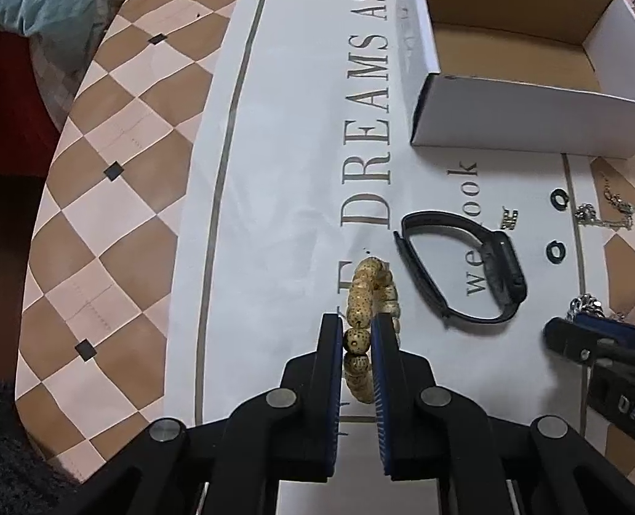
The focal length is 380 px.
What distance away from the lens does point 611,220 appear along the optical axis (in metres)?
0.200

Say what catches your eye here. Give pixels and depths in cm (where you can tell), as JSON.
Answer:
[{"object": "box", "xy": [522, 115], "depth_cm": 17.4}, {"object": "tabletop", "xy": [288, 115], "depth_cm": 23.0}, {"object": "cloth", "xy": [117, 104], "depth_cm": 24.3}, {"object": "bead bracelet", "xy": [373, 300]}]

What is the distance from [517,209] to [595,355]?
0.109 meters

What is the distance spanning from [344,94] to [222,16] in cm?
13.5

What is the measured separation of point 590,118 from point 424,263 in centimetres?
13.4

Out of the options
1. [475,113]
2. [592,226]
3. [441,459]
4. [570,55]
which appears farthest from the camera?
[570,55]

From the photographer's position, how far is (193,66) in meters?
0.245

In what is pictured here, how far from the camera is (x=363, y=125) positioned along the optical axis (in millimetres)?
225

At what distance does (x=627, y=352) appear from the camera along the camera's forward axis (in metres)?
0.117

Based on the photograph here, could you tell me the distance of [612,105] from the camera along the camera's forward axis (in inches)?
5.90

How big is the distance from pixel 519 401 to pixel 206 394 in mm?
176

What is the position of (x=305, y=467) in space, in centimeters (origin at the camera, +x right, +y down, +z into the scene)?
(-0.3, 4.5, 7.2)

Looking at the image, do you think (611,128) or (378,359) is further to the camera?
(611,128)

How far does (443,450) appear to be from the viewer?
0.068 m

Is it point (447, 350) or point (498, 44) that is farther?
point (498, 44)

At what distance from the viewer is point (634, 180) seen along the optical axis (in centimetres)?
20.5

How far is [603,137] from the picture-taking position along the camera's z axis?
18.4 cm

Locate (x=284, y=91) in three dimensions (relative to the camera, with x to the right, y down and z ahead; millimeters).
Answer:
(-24, -110, 235)
